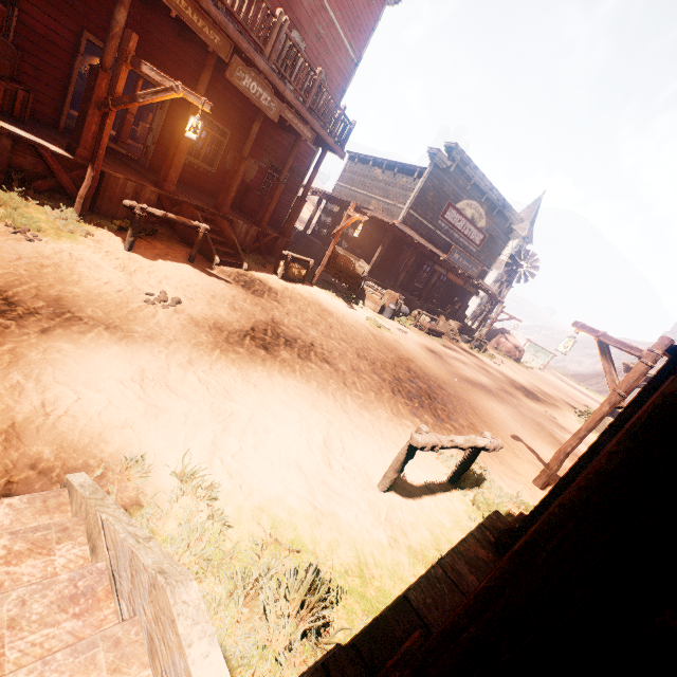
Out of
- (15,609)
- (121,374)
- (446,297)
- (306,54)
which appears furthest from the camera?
(446,297)

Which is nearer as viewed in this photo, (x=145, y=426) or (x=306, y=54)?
(x=145, y=426)

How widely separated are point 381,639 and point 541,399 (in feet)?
62.7

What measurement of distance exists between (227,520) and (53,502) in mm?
1121

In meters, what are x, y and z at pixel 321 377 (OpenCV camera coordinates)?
(-0.30, 0.67, 5.89)

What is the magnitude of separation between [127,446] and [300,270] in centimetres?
972

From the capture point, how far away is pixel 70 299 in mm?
4133

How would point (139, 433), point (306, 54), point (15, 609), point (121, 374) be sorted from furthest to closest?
point (306, 54)
point (121, 374)
point (139, 433)
point (15, 609)

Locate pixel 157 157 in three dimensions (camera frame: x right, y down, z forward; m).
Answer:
(-5.73, -5.73, 10.69)

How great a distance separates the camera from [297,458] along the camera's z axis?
12.0ft

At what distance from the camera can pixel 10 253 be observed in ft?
14.3

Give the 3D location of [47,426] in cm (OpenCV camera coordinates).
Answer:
(-218, 66, 254)

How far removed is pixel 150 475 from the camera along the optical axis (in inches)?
103

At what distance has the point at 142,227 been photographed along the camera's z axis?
8156 mm

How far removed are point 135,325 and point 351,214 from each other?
9.34 m

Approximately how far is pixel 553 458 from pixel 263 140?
47.3 ft

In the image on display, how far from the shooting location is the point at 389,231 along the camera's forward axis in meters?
16.5

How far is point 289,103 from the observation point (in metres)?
9.62

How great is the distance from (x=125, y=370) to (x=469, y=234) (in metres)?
22.3

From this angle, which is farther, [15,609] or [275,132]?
[275,132]

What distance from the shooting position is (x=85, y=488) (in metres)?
1.98

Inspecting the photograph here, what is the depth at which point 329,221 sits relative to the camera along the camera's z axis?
23.7m

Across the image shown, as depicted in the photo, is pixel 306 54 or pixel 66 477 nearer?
pixel 66 477
